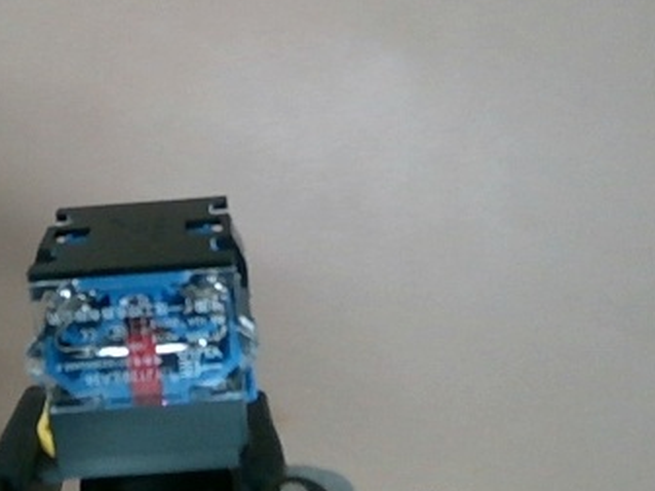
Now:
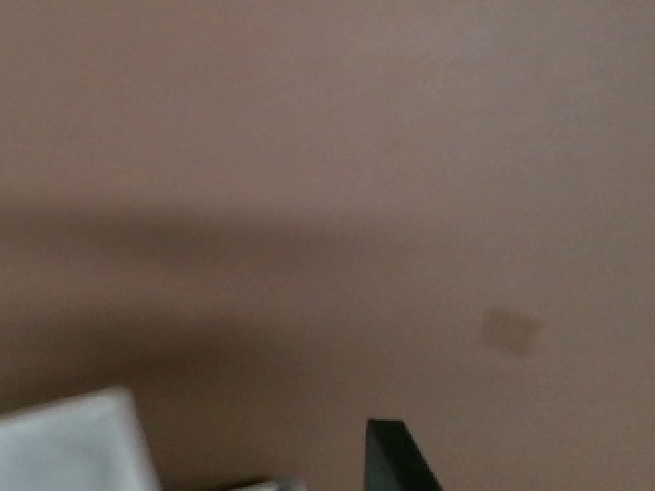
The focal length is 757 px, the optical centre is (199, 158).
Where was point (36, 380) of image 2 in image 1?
out of view
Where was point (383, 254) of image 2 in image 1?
hidden
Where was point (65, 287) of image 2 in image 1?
out of view
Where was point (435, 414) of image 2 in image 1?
hidden
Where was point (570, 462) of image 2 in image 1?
out of view
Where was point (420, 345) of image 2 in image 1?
hidden
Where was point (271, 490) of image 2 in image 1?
out of view
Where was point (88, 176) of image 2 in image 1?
out of view
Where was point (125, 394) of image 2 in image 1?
out of view
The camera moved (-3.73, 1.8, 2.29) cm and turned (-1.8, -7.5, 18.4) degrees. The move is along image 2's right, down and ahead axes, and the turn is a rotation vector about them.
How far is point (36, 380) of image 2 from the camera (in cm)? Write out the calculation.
Match in image 1: out of view, so can't triangulate
Estimated depth ≈ 50.9 cm
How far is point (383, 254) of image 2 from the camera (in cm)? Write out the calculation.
Match in image 1: hidden, so can't triangulate
Estimated depth ≈ 46.6 cm
